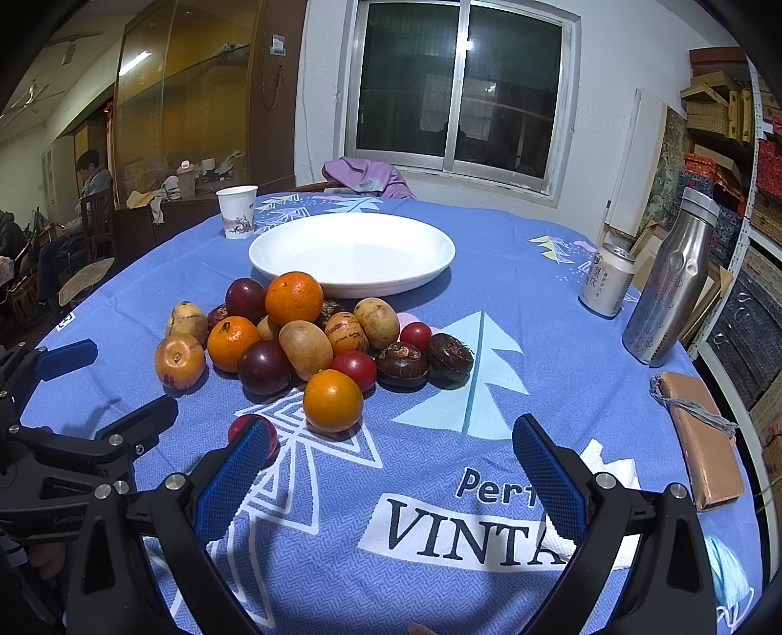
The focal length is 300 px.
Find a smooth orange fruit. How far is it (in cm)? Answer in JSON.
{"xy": [332, 395], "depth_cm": 17.1}
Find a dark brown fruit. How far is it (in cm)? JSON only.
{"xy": [452, 360], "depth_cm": 21.5}
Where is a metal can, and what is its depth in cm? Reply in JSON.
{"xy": [606, 283], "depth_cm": 31.5}
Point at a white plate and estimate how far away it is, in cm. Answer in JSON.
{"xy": [357, 254], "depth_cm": 39.6}
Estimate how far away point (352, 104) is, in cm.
126.4
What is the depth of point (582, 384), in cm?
23.6
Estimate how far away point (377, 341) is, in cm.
23.7
